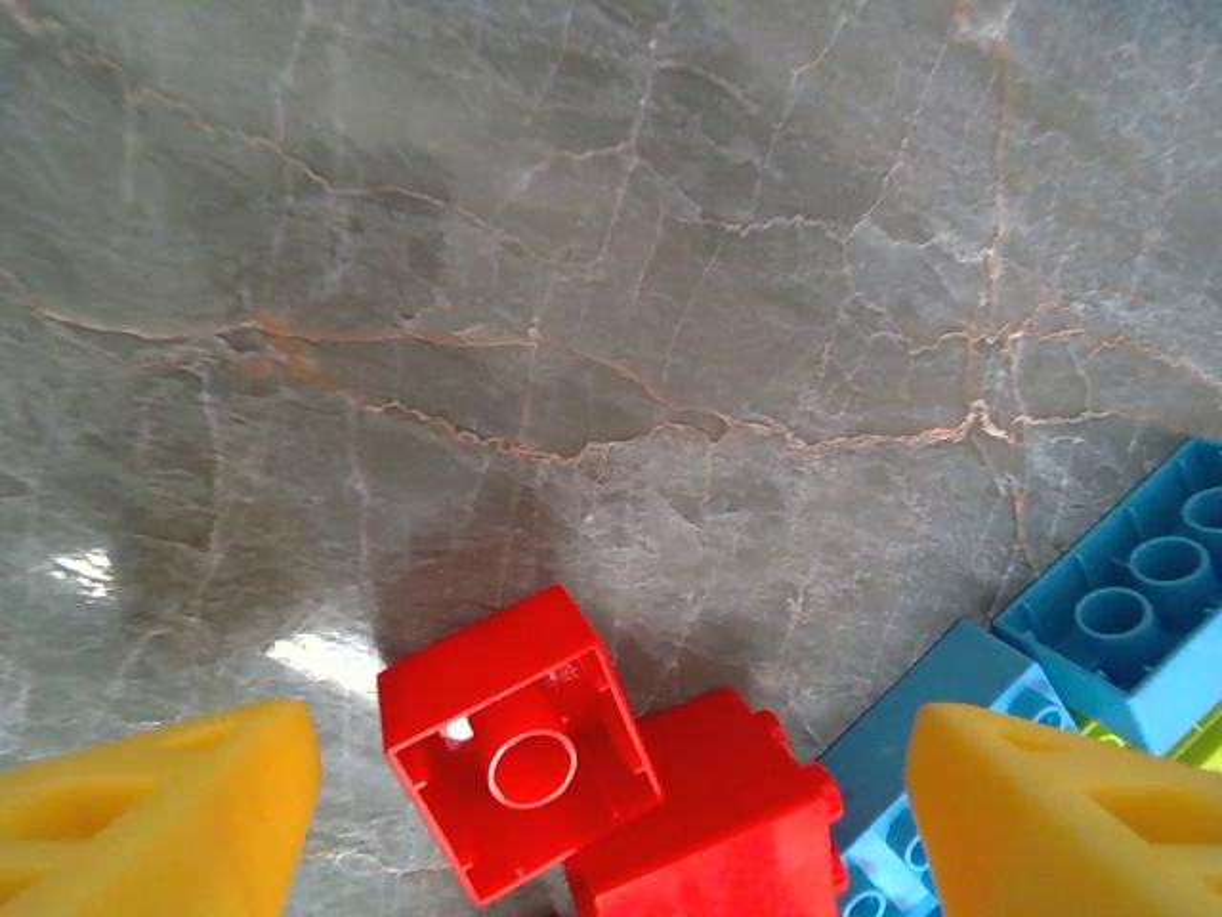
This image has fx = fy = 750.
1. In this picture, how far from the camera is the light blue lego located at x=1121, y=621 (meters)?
0.150 meters from the camera.
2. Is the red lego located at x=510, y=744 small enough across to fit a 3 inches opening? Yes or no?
Yes.
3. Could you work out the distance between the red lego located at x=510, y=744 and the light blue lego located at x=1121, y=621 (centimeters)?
They're about 12.6 centimeters apart.
